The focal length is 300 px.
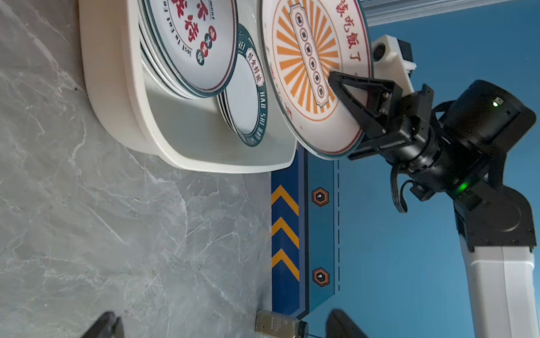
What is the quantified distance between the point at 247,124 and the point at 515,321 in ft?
1.356

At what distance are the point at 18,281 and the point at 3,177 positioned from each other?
75 mm

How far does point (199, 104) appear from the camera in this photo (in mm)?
427

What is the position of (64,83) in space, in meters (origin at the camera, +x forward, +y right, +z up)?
(0.229, -0.177, 0.069)

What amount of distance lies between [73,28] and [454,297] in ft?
2.766

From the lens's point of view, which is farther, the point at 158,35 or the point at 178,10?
the point at 178,10

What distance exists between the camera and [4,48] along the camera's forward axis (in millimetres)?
185

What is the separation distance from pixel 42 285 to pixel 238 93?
384mm

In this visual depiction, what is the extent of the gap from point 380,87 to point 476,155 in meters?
0.134

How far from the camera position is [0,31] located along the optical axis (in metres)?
0.182

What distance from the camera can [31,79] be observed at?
0.204 meters

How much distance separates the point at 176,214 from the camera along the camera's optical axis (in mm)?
385

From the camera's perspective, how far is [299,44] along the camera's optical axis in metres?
0.295

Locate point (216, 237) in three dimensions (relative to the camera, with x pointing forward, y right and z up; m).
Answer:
(0.490, -0.092, -0.106)

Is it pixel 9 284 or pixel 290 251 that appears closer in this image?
pixel 9 284

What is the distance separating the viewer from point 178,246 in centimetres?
39.1

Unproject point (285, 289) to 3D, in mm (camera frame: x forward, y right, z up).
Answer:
(845, 36, -308)

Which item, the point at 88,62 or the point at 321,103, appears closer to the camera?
the point at 88,62

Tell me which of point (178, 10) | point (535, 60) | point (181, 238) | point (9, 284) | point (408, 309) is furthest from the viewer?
point (408, 309)

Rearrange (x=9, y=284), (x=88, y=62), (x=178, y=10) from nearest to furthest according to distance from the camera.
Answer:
(x=9, y=284) → (x=88, y=62) → (x=178, y=10)

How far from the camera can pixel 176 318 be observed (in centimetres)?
38.9

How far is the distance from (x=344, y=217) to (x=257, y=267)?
262 millimetres

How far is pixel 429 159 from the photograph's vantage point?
37.3cm
